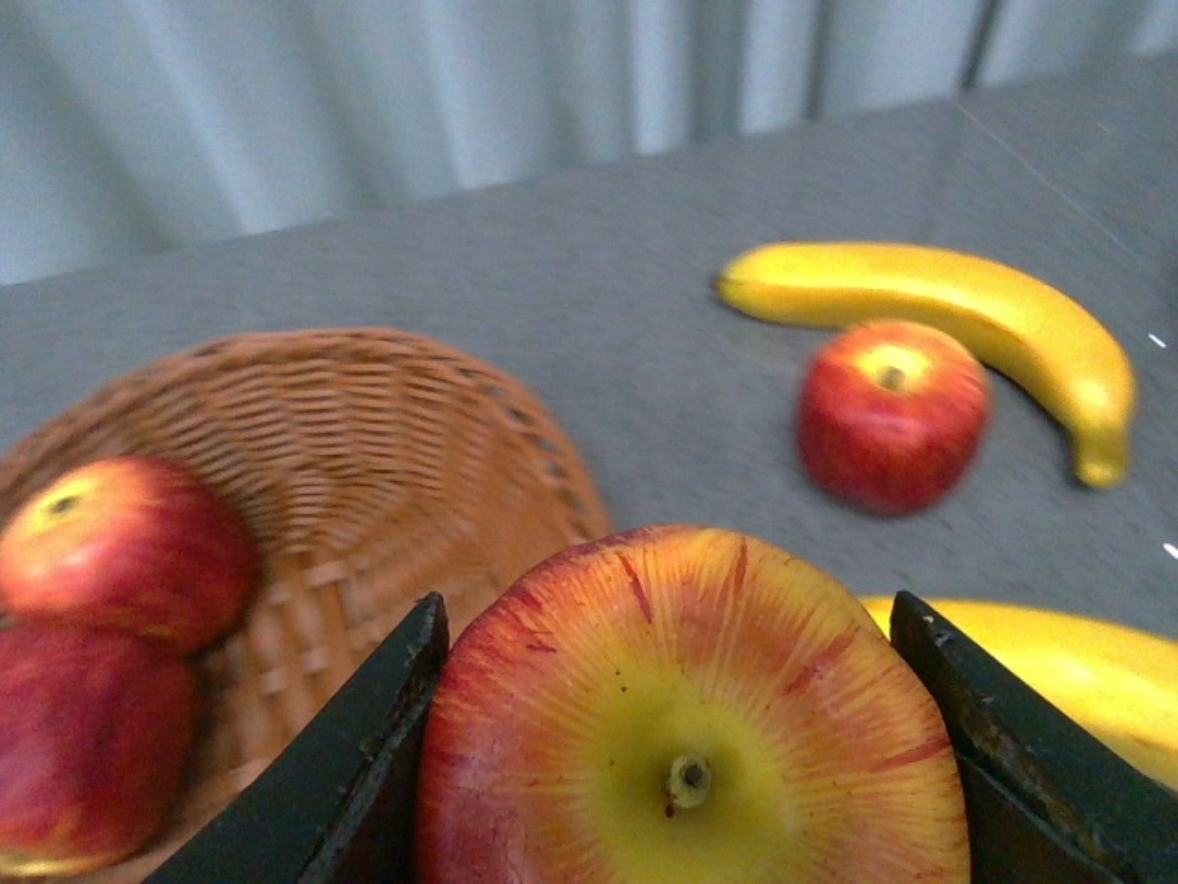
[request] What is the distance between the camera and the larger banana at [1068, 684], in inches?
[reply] 8.5 in
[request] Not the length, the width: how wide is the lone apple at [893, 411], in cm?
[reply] 6.5 cm
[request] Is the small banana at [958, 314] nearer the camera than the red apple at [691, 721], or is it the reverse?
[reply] The red apple
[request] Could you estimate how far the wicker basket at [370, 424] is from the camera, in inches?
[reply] 11.7 in
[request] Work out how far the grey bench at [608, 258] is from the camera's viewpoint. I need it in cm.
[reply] 42.1 cm
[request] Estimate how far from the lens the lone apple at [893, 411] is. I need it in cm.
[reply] 25.6 cm
